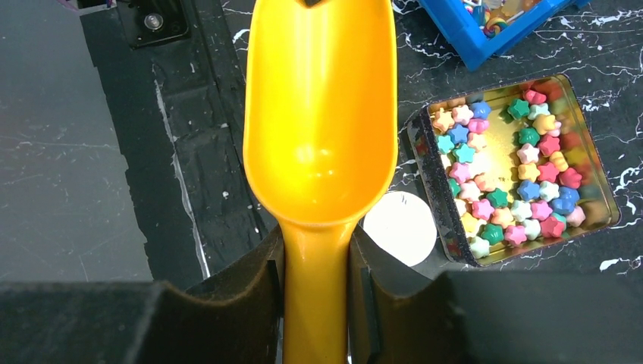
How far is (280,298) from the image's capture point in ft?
0.358

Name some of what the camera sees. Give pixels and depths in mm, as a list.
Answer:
- shallow gold rectangular tin [599, 183]: 345 mm
- orange plastic scoop [318, 113]: 136 mm

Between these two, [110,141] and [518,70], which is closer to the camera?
[110,141]

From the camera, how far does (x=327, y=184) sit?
12.8cm

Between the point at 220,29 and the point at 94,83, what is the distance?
15.2 centimetres

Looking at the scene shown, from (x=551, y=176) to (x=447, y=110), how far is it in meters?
0.139

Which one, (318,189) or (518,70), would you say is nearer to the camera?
(318,189)

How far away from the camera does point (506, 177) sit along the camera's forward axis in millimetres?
380

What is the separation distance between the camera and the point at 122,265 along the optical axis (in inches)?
13.21

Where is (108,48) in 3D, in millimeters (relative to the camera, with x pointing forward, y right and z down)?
(367, -241, -155)

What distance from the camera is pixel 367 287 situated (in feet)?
0.262

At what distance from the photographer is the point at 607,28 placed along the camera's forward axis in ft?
1.387

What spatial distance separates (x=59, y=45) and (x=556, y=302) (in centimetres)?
48.7

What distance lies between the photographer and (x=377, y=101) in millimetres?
123

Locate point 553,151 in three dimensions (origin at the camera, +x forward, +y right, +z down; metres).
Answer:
(0.375, 0.266, -0.039)

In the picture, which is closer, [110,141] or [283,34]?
[283,34]

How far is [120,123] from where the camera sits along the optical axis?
355mm

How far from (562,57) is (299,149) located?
444 millimetres
